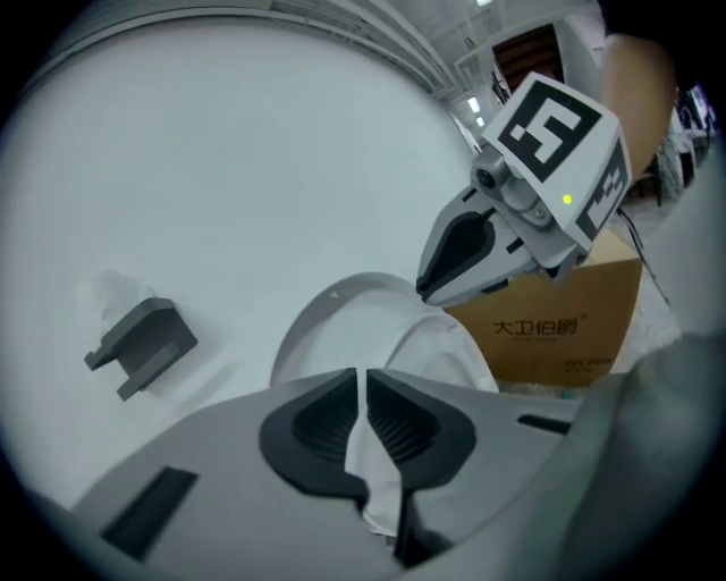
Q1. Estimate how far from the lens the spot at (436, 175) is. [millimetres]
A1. 926

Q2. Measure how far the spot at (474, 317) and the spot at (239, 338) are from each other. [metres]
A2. 0.816

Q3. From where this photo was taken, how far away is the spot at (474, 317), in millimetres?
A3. 654

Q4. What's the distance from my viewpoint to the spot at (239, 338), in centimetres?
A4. 28.5

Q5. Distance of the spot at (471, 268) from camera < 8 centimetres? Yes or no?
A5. no

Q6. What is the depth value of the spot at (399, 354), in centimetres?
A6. 26.9

